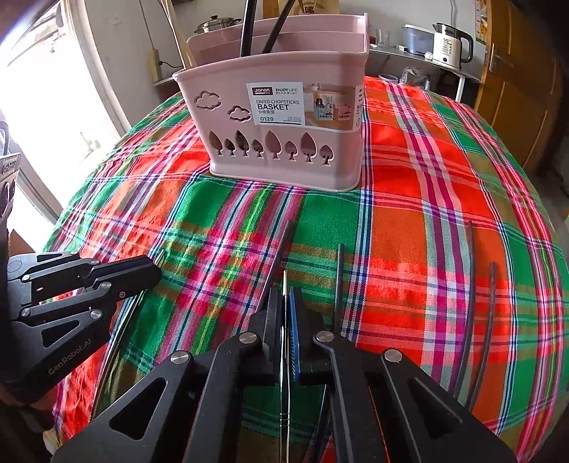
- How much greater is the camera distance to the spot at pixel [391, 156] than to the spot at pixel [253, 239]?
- The camera's distance to the spot at pixel [391, 156] is greater than its distance to the spot at pixel [253, 239] by 3.5 cm.
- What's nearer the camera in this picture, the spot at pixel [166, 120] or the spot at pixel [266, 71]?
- Of the spot at pixel [166, 120] and the spot at pixel [266, 71], nearest the camera position is the spot at pixel [266, 71].
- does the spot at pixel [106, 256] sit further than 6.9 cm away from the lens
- Yes.
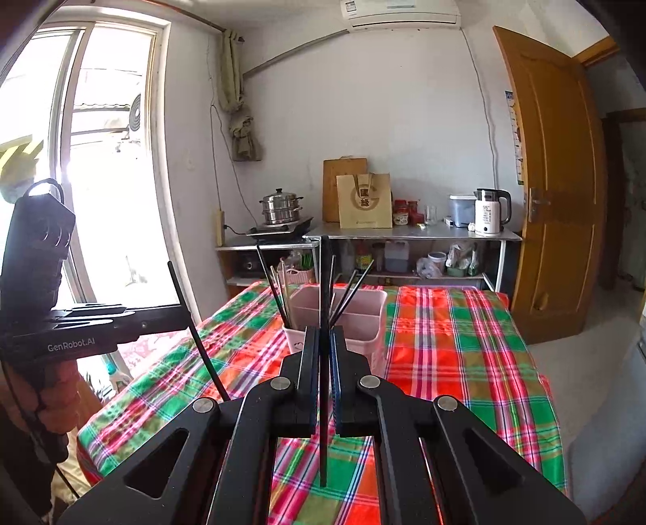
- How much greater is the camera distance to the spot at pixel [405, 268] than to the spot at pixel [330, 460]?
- The camera's distance to the spot at pixel [405, 268] is greater than its distance to the spot at pixel [330, 460] by 130.9 cm.
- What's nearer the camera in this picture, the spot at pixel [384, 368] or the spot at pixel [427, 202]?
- Of the spot at pixel [384, 368] and the spot at pixel [427, 202], nearest the camera position is the spot at pixel [384, 368].
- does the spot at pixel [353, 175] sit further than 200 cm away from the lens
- No.
